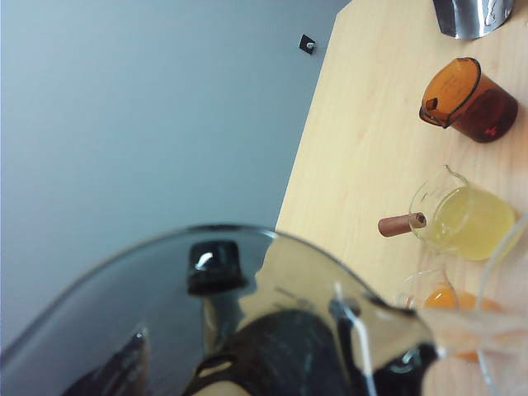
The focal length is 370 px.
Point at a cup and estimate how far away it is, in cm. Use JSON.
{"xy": [446, 96], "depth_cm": 36.0}
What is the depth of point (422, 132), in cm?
43.4
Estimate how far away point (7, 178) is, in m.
1.360
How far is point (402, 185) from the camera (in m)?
0.432
